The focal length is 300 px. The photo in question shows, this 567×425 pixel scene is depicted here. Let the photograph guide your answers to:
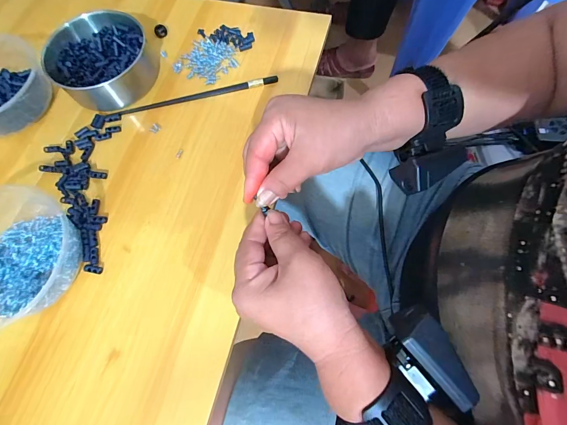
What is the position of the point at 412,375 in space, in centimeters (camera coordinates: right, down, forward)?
(8.6, 10.8, 21.0)

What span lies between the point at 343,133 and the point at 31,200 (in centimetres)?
36.2

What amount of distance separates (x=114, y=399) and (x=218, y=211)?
0.670ft

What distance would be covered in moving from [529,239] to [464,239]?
0.041m

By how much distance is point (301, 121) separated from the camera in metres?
0.221

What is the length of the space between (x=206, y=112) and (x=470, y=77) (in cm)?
29.3

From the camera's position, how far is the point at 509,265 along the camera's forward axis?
0.698 feet

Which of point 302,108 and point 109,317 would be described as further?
point 109,317

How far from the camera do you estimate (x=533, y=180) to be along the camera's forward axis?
232 millimetres

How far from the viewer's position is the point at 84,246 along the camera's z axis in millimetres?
327

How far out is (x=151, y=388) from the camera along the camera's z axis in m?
0.296

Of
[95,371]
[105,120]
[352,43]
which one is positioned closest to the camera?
[95,371]

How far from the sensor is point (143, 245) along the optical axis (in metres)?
0.334

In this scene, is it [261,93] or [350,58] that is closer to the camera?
[261,93]

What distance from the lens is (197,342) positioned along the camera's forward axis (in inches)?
12.16

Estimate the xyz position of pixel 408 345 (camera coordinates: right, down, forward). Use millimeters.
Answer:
(83, 88, 208)

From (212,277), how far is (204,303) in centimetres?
2.8

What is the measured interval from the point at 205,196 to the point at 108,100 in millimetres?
186

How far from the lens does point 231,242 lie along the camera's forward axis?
336 mm

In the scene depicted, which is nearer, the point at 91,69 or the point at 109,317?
the point at 109,317

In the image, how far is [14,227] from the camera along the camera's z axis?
0.332m

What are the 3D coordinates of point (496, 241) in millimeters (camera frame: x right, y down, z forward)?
(154, 21, 224)

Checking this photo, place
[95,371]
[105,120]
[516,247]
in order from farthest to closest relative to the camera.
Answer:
[105,120]
[95,371]
[516,247]
